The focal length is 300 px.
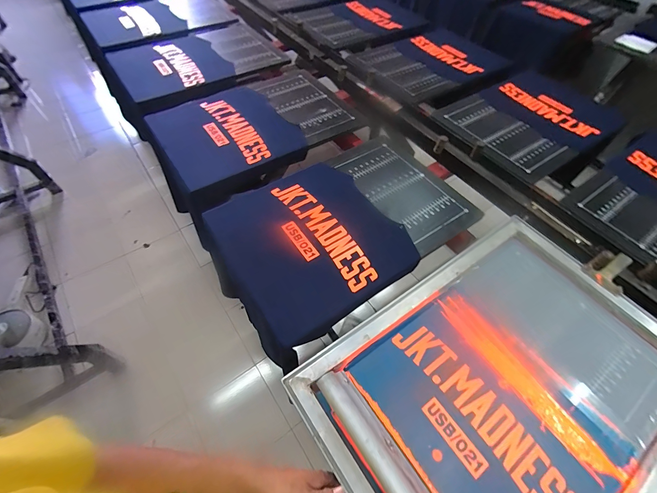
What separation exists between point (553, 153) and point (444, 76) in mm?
473

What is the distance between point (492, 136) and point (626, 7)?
4.725 ft

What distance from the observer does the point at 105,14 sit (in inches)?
50.60

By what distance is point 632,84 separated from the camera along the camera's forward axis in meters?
1.560

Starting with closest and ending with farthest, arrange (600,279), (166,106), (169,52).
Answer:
1. (600,279)
2. (166,106)
3. (169,52)

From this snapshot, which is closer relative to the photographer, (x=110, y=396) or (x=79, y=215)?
(x=110, y=396)

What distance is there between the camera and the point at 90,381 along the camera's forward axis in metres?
1.203

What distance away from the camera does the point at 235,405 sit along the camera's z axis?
4.029 ft

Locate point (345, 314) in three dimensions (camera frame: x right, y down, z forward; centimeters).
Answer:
(3.5, 14.3, 64.1)

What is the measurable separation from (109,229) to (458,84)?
1.791 m

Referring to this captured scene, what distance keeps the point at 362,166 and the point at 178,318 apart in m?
1.077

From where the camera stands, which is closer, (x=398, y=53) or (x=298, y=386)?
(x=298, y=386)

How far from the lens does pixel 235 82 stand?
1.085m

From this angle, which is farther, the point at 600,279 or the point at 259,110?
the point at 259,110

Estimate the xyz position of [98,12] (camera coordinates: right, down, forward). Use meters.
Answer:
(-0.971, -0.988, 1.284)

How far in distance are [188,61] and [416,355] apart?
1.225 metres

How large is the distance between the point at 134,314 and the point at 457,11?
2.319 meters

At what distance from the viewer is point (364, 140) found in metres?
0.963

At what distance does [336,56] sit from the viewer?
1.254 metres

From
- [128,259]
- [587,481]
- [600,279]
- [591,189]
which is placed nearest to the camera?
[587,481]

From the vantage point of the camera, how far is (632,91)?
5.183 feet

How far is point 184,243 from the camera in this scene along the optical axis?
161.3 cm

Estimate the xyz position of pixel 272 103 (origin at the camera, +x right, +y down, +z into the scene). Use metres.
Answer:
(-0.186, -0.473, 1.010)
